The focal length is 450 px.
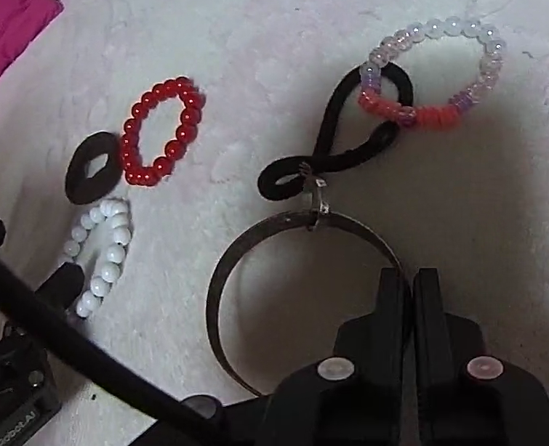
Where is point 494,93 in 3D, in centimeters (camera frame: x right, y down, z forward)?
(7.4, -4.4, 13.6)

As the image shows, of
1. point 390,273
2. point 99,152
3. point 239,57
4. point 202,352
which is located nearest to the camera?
point 390,273

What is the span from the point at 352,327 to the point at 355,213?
0.057 meters

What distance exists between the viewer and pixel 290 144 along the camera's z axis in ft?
0.570

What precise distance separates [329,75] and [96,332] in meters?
0.156

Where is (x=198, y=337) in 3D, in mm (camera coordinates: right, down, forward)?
(-30, 42, 163)

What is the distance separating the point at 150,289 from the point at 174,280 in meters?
0.015

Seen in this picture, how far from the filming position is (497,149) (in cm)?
12.8

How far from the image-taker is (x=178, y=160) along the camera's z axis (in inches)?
8.14

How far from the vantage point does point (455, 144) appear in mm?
137

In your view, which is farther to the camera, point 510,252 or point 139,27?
point 139,27

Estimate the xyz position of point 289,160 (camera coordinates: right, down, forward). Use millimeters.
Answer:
(6, -23, 167)

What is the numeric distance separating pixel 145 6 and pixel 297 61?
0.611ft

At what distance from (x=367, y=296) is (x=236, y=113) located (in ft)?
0.344

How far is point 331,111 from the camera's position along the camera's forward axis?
0.549 feet

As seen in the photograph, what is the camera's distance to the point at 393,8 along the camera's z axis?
17.5 centimetres

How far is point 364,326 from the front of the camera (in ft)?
0.320

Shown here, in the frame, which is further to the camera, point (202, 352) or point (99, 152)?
point (99, 152)

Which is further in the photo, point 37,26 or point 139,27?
point 37,26

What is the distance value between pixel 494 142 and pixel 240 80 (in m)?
0.123

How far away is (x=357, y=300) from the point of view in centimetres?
13.6

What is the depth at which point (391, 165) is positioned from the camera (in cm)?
14.6

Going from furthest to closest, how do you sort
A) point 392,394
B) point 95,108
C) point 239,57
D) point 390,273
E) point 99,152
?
point 95,108 → point 99,152 → point 239,57 → point 390,273 → point 392,394
